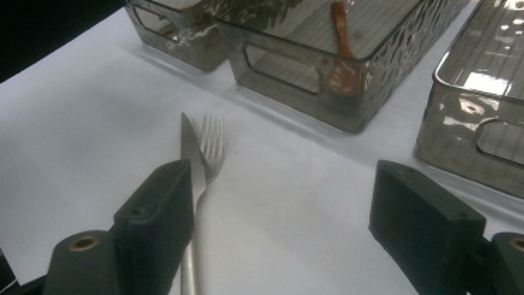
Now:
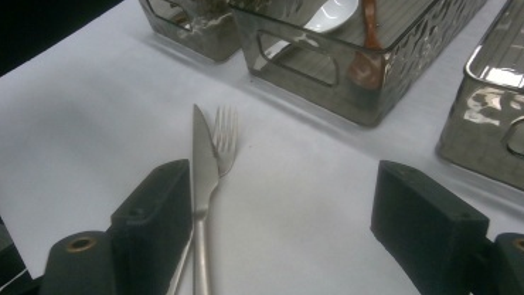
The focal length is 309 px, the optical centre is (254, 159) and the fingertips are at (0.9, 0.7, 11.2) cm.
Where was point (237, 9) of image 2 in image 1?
[223, 22]
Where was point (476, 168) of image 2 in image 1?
[451, 168]
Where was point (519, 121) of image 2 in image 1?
[484, 122]
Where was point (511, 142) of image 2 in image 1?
[483, 143]
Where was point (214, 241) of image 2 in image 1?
[202, 245]
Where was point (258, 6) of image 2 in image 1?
[243, 18]
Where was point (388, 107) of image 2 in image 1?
[371, 113]
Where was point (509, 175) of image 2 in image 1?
[481, 174]
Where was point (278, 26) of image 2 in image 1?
[263, 38]
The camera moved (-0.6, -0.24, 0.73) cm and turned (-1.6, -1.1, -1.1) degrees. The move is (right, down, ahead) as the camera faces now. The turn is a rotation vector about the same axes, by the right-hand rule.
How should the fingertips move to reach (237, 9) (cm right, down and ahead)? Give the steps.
Match in image 1: (223, 22)
Lens distortion: small
Without the rotation = (223, 22) rotated by (1.6, 1.1, 1.1) degrees = (231, 11)
Disparity in x = 231 − 237 = -6 px, too small to triangulate
Depth by eye ≈ 26.3 cm
Right of the camera = (x − centre x) × depth / focal length = (237 − 254) × 26.3 / 309 = -1.4 cm
Down from the camera = (y − centre y) × depth / focal length = (9 − 159) × 26.3 / 309 = -12.8 cm
Offset = (right, down, depth) − fingertips = (-1.4, -12.8, 26.3) − (0.9, 0.7, 11.2) = (-2.3, -13.5, 15.1) cm
Would closing now pinch that exact spot? no
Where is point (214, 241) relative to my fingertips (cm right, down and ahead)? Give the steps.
Match in image 1: (202, 245)
Lens distortion: small
Without the rotation = (202, 245) rotated by (1.6, 1.1, 1.1) degrees = (207, 235)
Disparity in x = 207 − 214 = -7 px, too small to triangulate
Depth by eye ≈ 22.7 cm
Right of the camera = (x − centre x) × depth / focal length = (214 − 254) × 22.7 / 309 = -2.9 cm
Down from the camera = (y − centre y) × depth / focal length = (241 − 159) × 22.7 / 309 = 6.0 cm
Offset = (right, down, depth) − fingertips = (-2.9, 6.0, 22.7) − (0.9, 0.7, 11.2) = (-3.8, 5.3, 11.5) cm
Would closing now pinch that exact spot? no
